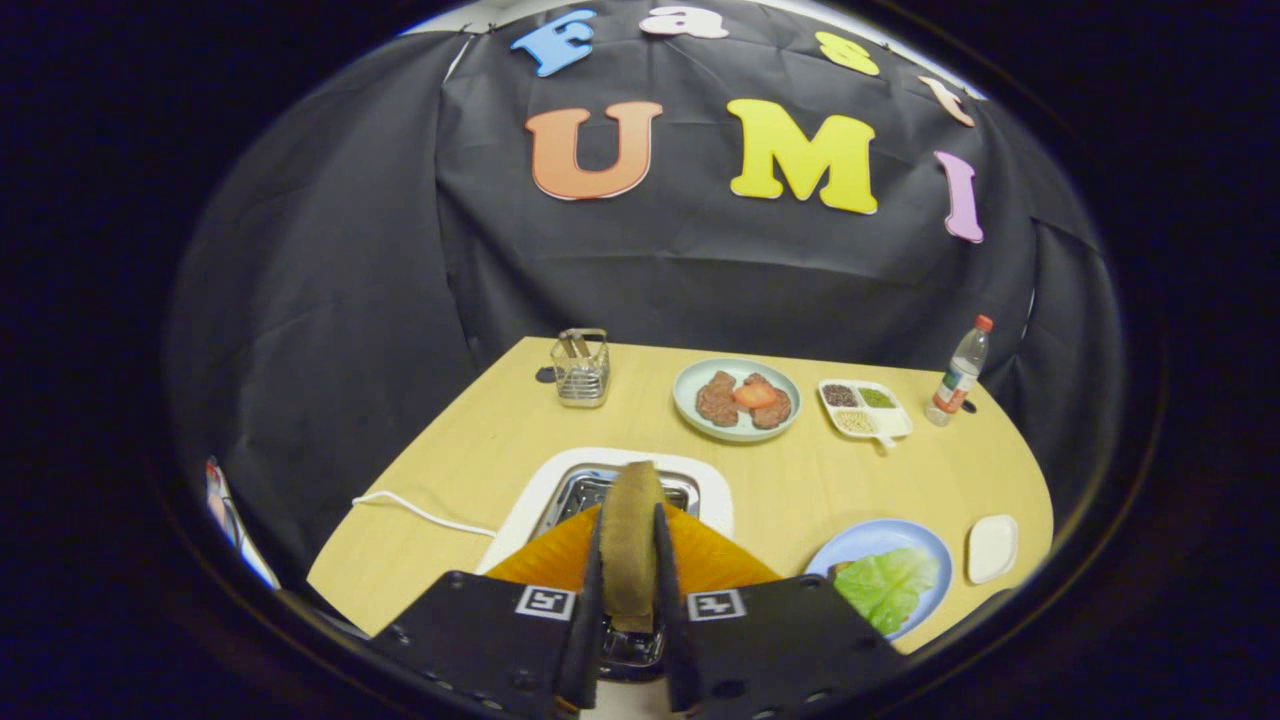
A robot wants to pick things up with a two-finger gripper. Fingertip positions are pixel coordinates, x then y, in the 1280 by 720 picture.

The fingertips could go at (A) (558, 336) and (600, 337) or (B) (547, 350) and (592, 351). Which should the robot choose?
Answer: B

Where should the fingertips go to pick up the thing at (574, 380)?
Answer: [[542, 359], [594, 351]]

